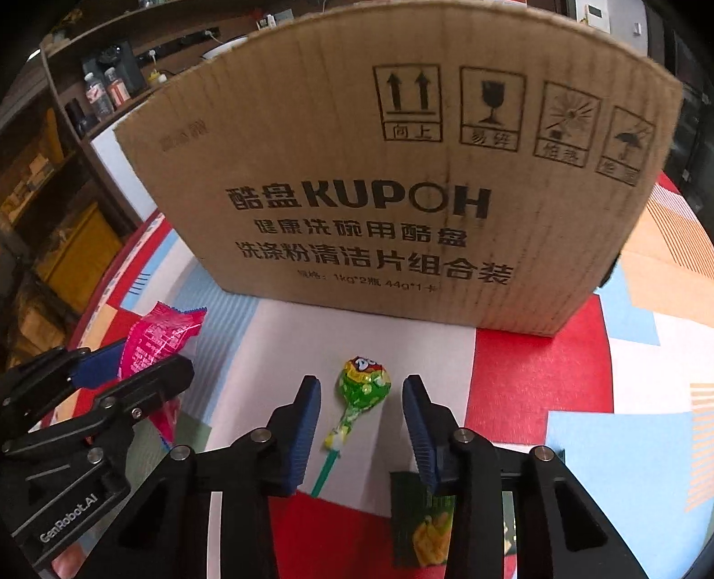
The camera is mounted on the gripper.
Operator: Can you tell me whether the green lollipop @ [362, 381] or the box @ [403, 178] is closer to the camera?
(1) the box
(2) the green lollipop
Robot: (1) the box
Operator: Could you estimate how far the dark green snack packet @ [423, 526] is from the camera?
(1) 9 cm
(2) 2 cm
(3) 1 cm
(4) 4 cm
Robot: (1) 9 cm
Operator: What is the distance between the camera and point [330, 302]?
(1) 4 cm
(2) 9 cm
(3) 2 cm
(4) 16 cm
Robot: (4) 16 cm
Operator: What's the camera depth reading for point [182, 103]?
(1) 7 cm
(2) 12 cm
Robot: (1) 7 cm
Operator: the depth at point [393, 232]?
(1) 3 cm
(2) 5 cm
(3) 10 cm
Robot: (3) 10 cm
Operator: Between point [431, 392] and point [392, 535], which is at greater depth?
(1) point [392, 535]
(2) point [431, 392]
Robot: (2) point [431, 392]
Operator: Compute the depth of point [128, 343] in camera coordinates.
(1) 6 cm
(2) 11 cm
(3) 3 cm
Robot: (2) 11 cm
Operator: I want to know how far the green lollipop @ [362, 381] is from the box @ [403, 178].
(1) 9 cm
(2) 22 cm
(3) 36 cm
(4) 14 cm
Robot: (1) 9 cm
